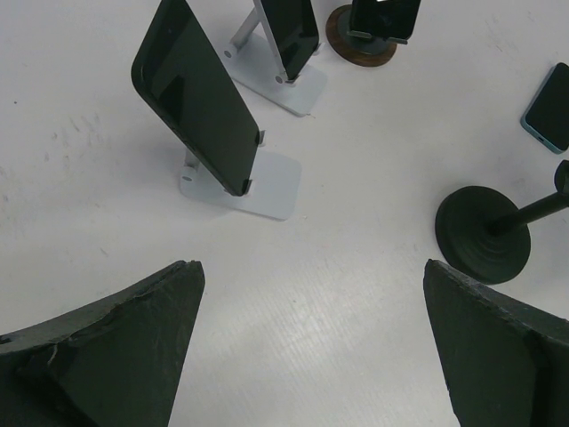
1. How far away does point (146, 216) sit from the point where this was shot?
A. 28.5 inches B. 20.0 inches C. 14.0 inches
C
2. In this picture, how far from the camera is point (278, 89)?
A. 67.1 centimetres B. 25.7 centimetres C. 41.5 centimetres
C
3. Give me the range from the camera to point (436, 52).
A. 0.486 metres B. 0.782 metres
A
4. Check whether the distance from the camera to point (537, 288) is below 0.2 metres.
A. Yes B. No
B
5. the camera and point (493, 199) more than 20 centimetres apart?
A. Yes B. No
A
